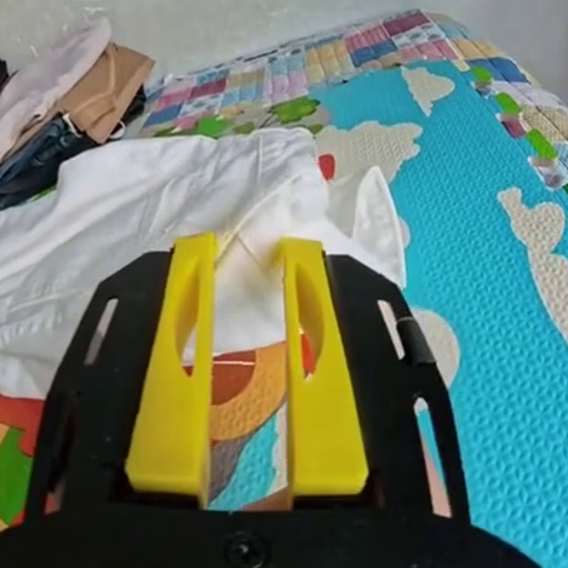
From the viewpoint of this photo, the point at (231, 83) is 83.0 centimetres away.
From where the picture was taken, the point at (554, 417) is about 22.8 centimetres away.
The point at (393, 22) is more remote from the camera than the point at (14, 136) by 15.2 centimetres.
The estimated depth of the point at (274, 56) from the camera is 86.3 centimetres.
